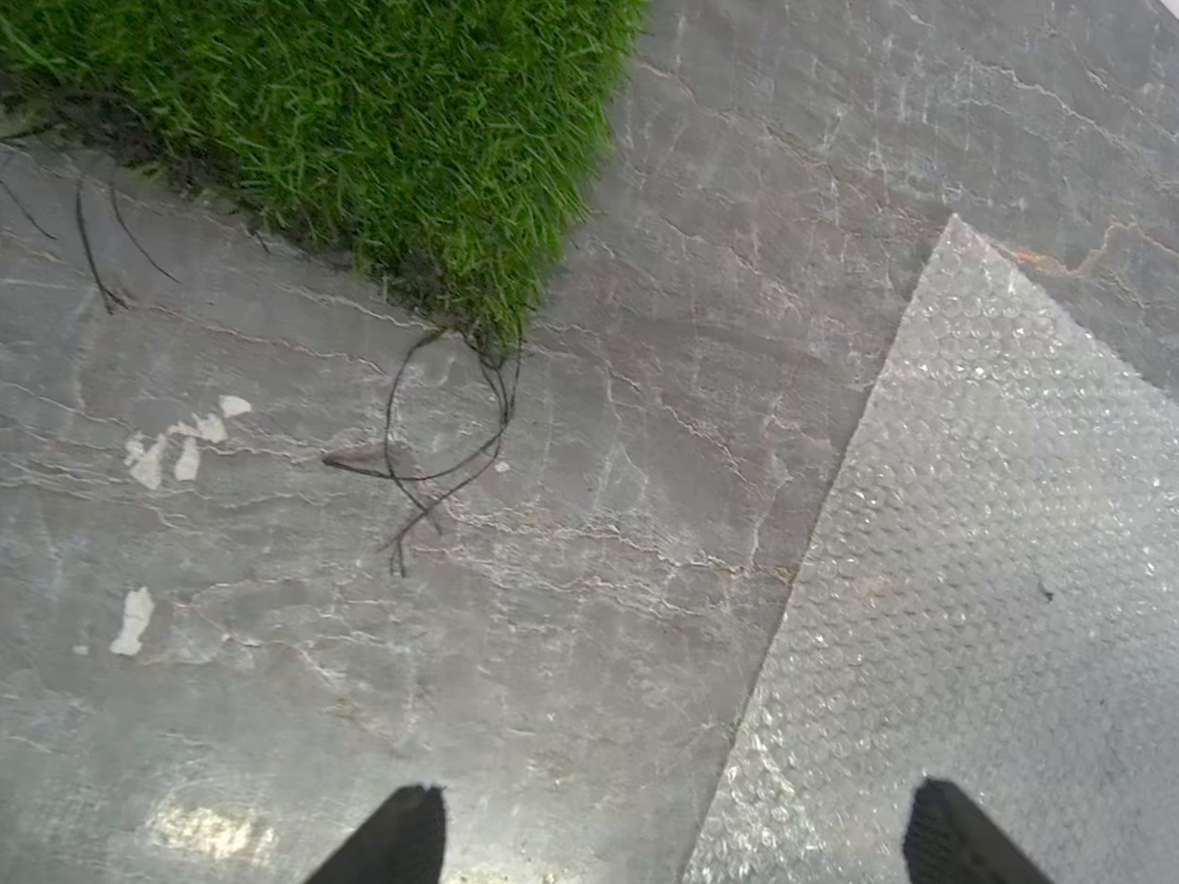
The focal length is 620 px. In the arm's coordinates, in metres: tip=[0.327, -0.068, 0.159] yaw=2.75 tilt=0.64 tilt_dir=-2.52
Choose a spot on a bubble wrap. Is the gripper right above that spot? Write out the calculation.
Bubble wrap: at (1053, 551)
Going straight down, the gripper lands at: (516, 640)
Error right in the image: about 0.272 m
Error up in the image: about 0.023 m
Image right, in the arm's axes = (cos(yaw), sin(yaw)) = (cos(2.75), sin(2.75)) = (-0.924, 0.382)
Image up, in the arm's axes = (-sin(yaw), cos(yaw)) = (-0.382, -0.924)
Move = error right * image right + error up * image up = 0.272 * (-0.924, 0.382) + 0.023 * (-0.382, -0.924) = (-0.260, 0.083) m
Goal = tip + move = (0.327, -0.068) + (-0.260, 0.083) = (0.067, 0.015) m
Distance to move = sqrt((-0.260)^2 + 0.083^2) = 0.273 m
Lined up (within 0.02 m)? 0.273 >= 0.02, so no
